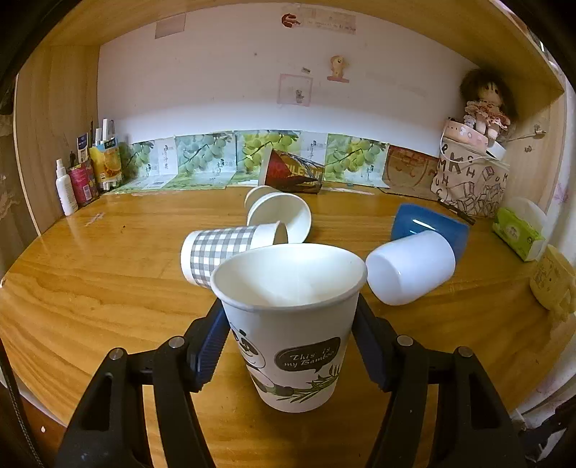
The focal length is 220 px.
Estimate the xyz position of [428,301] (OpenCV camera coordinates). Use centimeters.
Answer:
(15.1, 6.6, 19.8)

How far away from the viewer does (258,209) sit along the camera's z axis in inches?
8.89

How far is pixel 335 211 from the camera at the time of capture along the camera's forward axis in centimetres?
35.8

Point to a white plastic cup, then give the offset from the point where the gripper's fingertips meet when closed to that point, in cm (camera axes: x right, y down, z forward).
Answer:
(410, 268), offset (10.7, -1.1, 4.2)

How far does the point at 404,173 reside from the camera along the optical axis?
1.665 ft

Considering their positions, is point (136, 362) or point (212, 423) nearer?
point (136, 362)

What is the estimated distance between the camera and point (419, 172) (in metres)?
0.504

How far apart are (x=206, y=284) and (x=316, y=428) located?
142 millimetres

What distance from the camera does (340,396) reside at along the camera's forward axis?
0.125m

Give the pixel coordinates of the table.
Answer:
(90, 287)

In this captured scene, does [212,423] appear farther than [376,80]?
No

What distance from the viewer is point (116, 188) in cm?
43.0

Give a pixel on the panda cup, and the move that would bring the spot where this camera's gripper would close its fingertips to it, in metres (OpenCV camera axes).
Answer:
[293, 323], offset (0.002, -0.007, -0.060)

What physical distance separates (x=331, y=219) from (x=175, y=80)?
0.473 metres

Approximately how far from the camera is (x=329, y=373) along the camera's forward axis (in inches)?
3.52

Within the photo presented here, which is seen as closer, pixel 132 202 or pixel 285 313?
pixel 285 313

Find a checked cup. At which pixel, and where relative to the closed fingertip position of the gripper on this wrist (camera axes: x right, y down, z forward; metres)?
(216,252), offset (-0.056, -0.026, 0.036)

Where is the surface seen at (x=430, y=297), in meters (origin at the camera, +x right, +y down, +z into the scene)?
(0.156, 0.062, 0.203)

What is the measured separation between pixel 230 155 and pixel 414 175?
1.566 feet

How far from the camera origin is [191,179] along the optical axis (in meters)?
0.458

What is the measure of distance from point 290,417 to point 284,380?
2.42 inches
